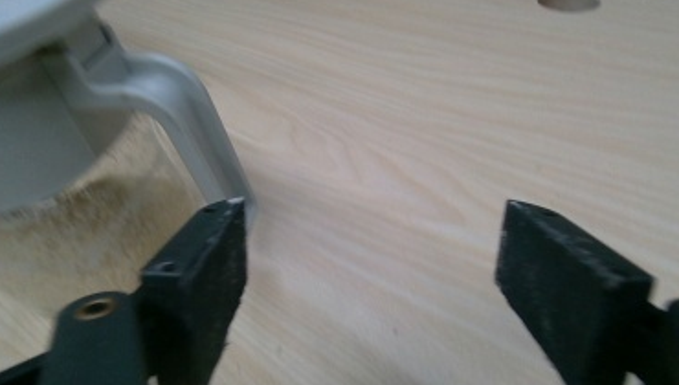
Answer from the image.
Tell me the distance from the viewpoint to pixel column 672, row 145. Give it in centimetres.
20.8 centimetres.
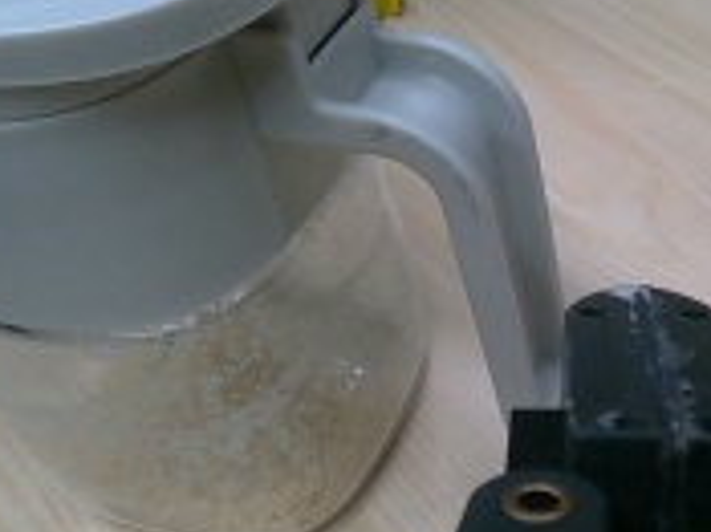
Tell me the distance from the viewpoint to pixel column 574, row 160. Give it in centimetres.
25.0 centimetres.
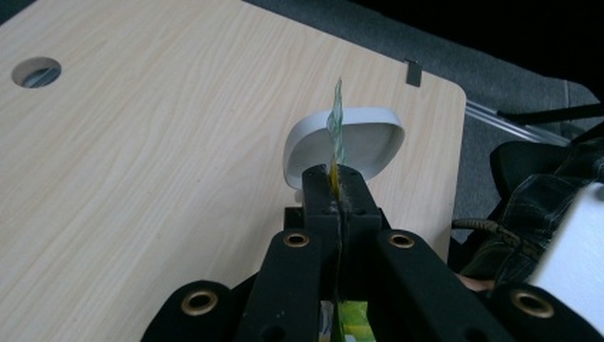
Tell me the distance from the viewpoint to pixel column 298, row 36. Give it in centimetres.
45.9 centimetres.
